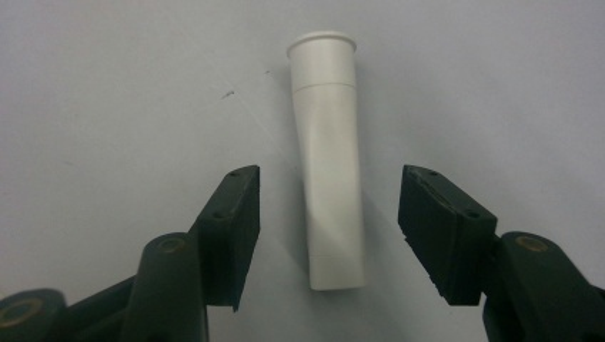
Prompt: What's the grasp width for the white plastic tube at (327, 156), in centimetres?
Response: 2.0

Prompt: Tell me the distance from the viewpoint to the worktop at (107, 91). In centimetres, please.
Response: 13.0

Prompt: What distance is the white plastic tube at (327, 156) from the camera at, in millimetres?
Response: 113

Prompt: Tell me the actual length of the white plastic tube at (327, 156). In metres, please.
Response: 0.093

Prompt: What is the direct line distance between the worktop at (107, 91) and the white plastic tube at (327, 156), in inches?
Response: 3.8

